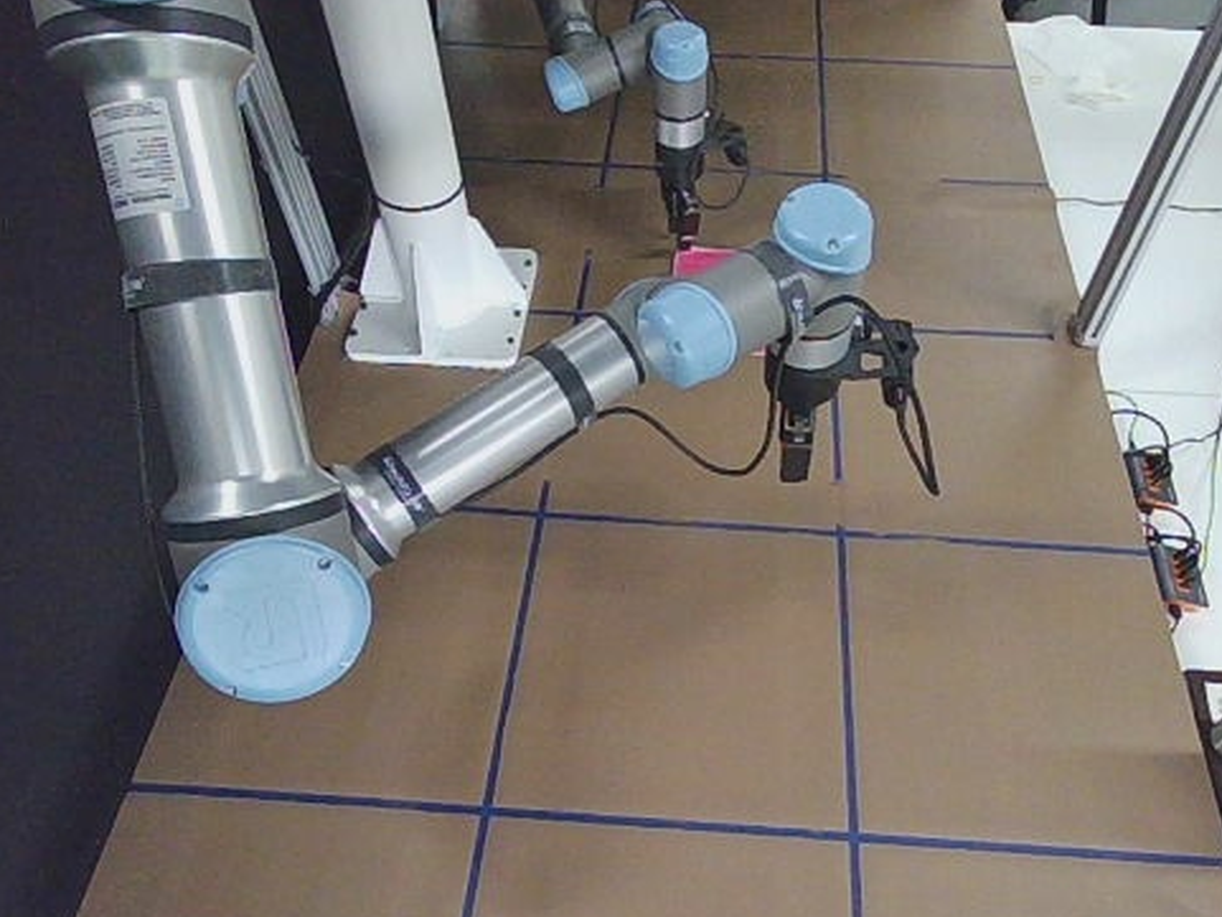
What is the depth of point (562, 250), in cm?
157.2
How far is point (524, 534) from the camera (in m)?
1.232
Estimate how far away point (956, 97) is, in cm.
185.7
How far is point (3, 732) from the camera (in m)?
0.958
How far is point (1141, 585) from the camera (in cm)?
118.8
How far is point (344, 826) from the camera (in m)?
1.010
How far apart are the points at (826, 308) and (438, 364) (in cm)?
81.2
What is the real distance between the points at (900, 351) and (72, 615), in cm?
93.5
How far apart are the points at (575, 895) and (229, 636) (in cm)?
52.1
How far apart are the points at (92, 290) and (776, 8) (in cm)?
163.0
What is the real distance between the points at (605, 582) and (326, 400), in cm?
52.6
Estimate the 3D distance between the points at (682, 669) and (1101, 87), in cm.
173.2
